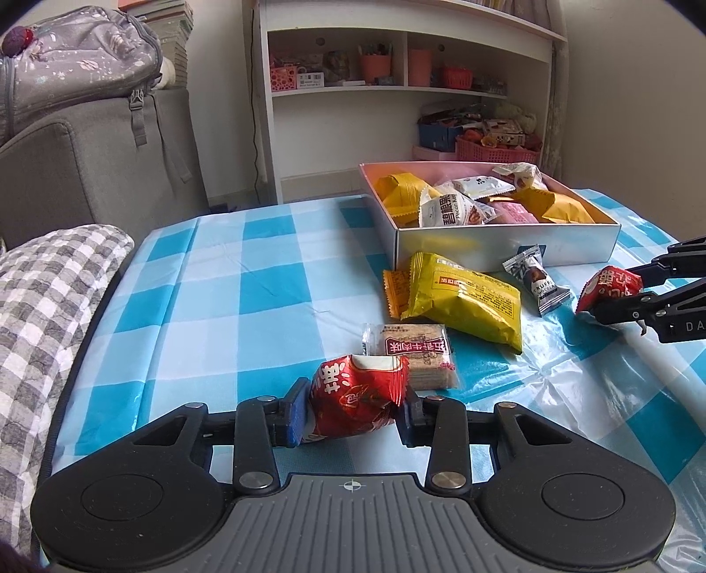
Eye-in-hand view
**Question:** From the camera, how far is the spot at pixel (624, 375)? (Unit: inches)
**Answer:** 6.6 in

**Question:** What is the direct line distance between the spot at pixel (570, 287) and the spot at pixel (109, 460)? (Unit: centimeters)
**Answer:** 31.4 cm

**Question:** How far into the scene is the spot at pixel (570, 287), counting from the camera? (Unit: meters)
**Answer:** 0.243 m

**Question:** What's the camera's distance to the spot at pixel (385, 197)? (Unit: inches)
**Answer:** 12.7 in

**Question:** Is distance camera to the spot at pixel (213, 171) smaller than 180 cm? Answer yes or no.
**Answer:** yes

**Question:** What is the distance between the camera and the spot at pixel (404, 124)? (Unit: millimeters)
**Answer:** 1204 mm

